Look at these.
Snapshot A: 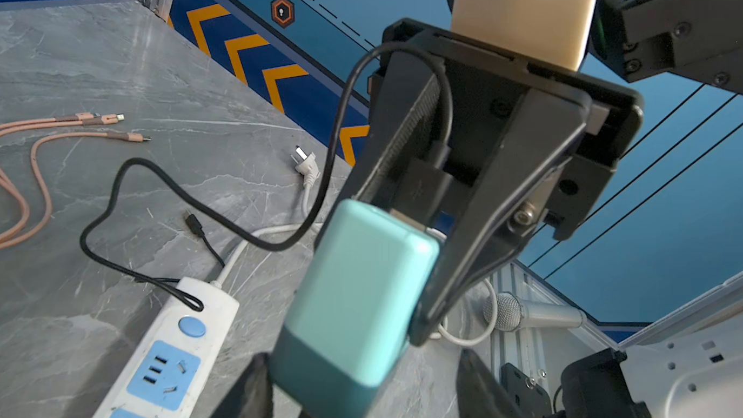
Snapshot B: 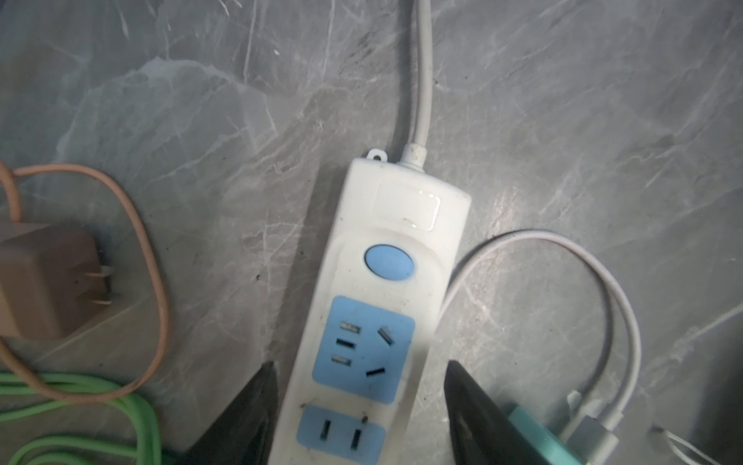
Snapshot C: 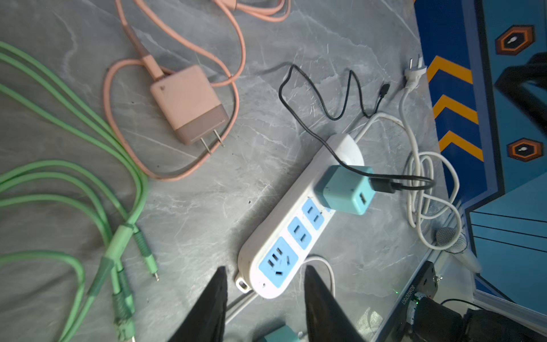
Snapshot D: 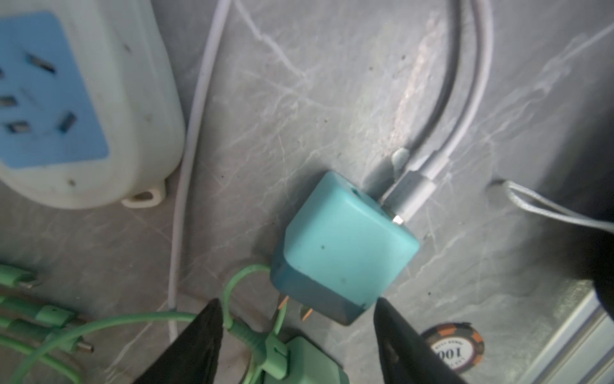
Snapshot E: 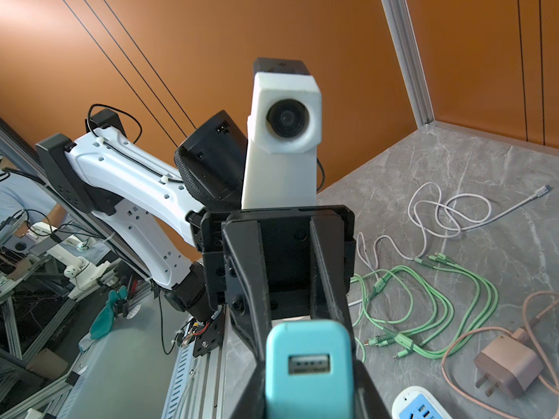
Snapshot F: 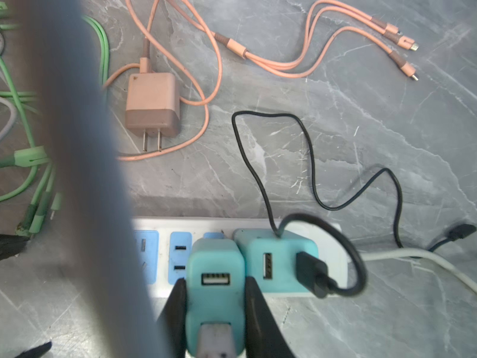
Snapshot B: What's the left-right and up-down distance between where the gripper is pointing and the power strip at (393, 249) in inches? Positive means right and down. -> 0.5, -1.4
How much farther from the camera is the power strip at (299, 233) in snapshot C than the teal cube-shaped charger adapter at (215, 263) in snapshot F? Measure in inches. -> 4.2
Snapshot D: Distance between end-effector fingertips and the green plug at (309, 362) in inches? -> 1.5
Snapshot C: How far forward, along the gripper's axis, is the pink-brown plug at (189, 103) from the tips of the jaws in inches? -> 3.3
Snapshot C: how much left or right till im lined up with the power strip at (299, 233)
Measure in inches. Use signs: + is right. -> 1.3
